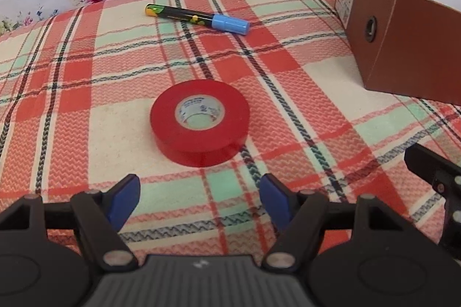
Discarding the one that sits higher in the picture, which of the red tape roll or the blue cap seen at (223, 23) is kept?
(1) the red tape roll
(2) the blue cap
Answer: (1)
Suppose the brown box seen at (428, 40) gets bumped rightward in the photo. Does that move it toward the centre?
(1) yes
(2) no
Answer: (2)
With 12 o'clock as straight ahead, which is closer to the direction of the brown box seen at (428, 40) for a viewer in front of the camera looking back at it: 3 o'clock or 9 o'clock?
(1) 9 o'clock
(2) 3 o'clock
Answer: (1)
When painting this scene from back to front, would the red tape roll be painted before the blue cap seen at (223, 23)?
(1) yes
(2) no
Answer: (2)
In a depth map coloured red for near and blue for far, would the red tape roll be redder than the blue cap seen at (223, 23)?
(1) no
(2) yes
Answer: (2)
